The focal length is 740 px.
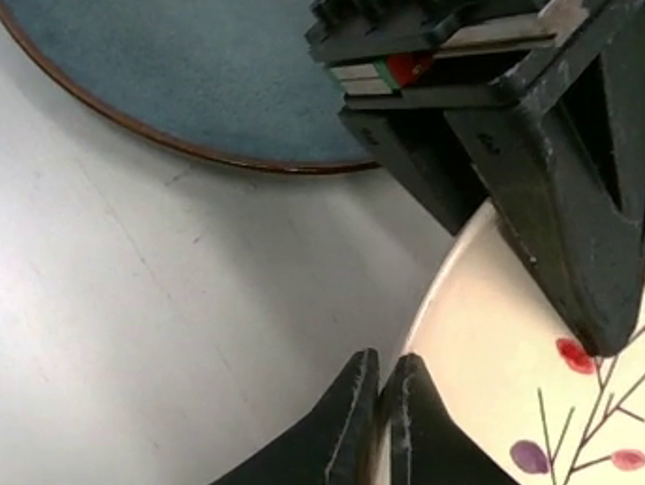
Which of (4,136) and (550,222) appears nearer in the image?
(550,222)

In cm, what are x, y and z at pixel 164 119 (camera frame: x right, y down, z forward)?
(-5.0, -3.9, 24.6)

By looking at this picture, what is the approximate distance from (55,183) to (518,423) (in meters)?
0.171

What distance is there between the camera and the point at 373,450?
0.093 m

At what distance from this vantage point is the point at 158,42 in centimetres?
27.2

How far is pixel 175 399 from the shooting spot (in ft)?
0.768

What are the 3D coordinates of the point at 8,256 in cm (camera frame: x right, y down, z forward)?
(-9.9, 0.5, 24.7)

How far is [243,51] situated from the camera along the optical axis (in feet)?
0.909

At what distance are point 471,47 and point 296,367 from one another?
0.138 meters

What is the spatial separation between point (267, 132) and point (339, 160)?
0.089ft

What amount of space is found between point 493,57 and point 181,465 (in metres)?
0.158

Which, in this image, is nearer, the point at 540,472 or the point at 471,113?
the point at 471,113

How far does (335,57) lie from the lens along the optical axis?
0.160 m

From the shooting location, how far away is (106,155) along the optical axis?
0.869 ft

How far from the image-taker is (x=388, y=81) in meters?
0.150

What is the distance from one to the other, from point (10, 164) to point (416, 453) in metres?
0.210

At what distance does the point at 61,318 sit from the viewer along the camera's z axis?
241 mm

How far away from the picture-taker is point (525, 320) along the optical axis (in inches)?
7.16

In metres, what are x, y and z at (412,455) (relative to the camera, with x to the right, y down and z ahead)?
(0.011, 0.027, 0.090)

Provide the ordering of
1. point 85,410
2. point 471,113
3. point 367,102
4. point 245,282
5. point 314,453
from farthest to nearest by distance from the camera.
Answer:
1. point 245,282
2. point 85,410
3. point 367,102
4. point 471,113
5. point 314,453

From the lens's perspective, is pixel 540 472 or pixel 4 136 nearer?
pixel 540 472

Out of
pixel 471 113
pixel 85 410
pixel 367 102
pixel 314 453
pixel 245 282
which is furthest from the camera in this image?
pixel 245 282
